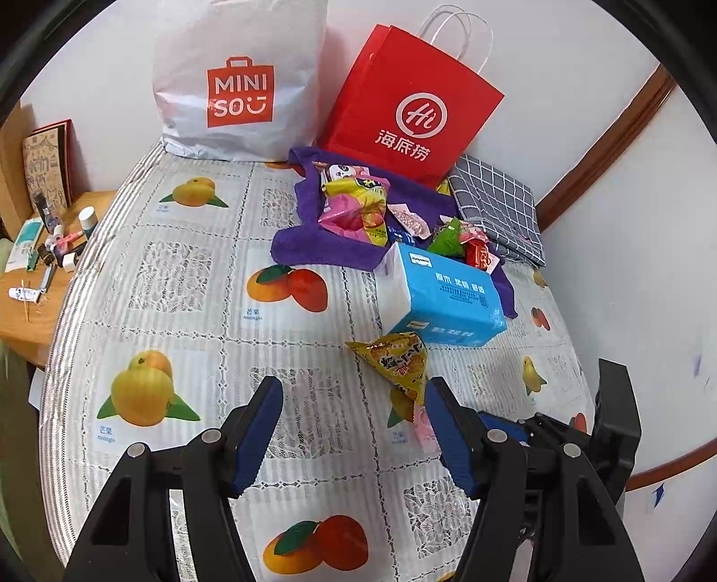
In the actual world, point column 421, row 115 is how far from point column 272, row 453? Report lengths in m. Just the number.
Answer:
0.471
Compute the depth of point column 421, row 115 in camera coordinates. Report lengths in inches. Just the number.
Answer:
13.4
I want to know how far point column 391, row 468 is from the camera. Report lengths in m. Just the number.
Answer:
0.210
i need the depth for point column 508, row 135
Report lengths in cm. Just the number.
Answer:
47.2
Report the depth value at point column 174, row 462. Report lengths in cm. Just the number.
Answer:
6.3
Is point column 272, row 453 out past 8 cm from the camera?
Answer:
yes
